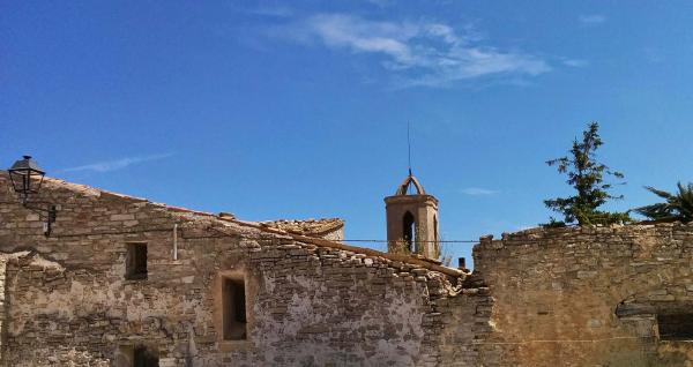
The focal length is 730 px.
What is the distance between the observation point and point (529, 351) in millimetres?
11531

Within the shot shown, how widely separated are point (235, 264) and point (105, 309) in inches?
96.5

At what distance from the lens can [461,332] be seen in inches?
456

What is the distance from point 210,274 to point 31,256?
339 centimetres

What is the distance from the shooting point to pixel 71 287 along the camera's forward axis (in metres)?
12.9

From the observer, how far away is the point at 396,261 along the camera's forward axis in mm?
11977

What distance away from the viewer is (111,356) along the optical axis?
12.6 metres

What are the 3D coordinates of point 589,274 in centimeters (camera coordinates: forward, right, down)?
(1155, 384, 143)

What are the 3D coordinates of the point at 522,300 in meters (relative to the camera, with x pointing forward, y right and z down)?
(11.70, 2.81, 1.87)

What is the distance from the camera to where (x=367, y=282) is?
466 inches

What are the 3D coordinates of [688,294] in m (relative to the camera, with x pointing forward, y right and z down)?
(11.34, 5.30, 1.73)

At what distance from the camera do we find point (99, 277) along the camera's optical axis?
1285 cm

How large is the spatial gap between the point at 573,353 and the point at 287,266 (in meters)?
4.78

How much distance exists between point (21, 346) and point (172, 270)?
3022mm

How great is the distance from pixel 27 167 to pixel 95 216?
1.51m

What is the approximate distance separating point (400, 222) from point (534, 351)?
10.6 meters

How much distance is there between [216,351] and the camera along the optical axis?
40.3 feet

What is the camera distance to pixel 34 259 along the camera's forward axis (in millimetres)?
13117
